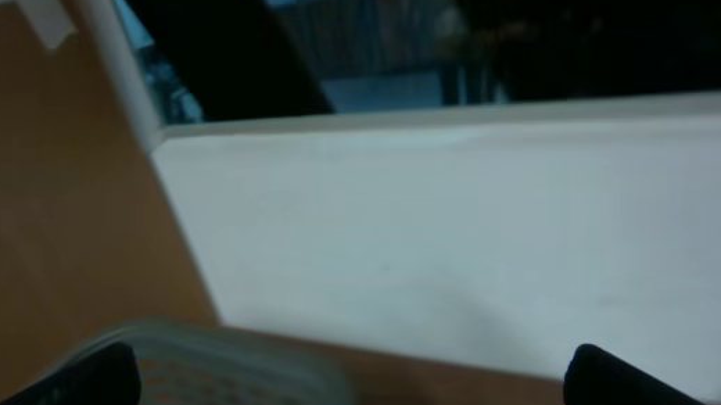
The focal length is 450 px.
Is the spot at (350, 151) nearer than 40in to the camera or not?
=> yes
Please compare the spot at (21, 258) and the spot at (164, 314) and say which is nearer to the camera.
=> the spot at (21, 258)
The spot at (409, 236) is how far from the camera? Measure in inches.
=> roughly 23.2in
Is the camera closer to the spot at (562, 129) than to the spot at (96, 254)?
=> yes
